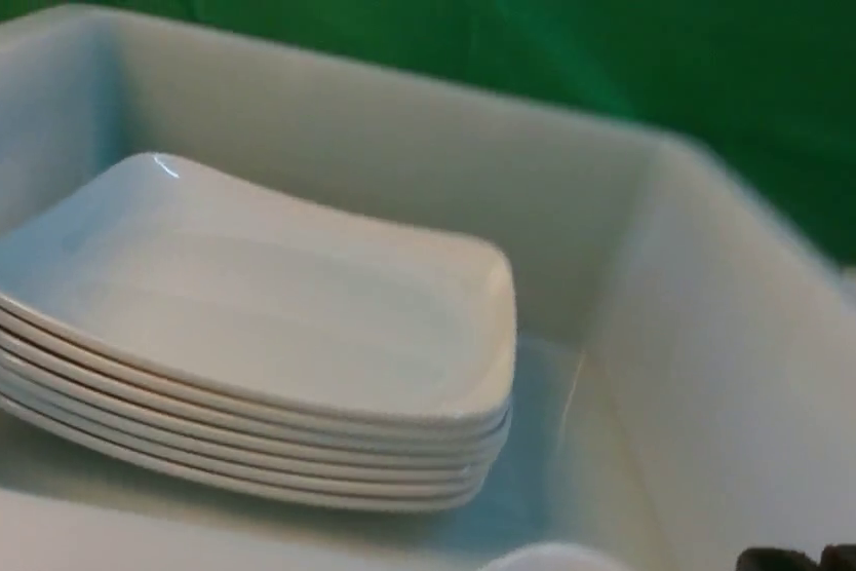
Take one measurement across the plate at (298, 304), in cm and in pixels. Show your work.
Physical size ≈ 23.4 cm
Edges: (22, 227), (514, 360)
Apparent size = √((514 - 22)² + (360 - 227)²) = 510 px
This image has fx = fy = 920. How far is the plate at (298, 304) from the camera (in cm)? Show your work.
Depth = focal length × physical size / apparent size = 920 × 23.4 / 510 = 42.2 cm
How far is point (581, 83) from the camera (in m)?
0.623
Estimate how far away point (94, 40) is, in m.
0.539
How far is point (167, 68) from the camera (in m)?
0.569
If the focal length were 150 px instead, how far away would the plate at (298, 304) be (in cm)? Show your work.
Depth = focal length × physical size / apparent size = 150 × 23.4 / 510 = 6.9 cm
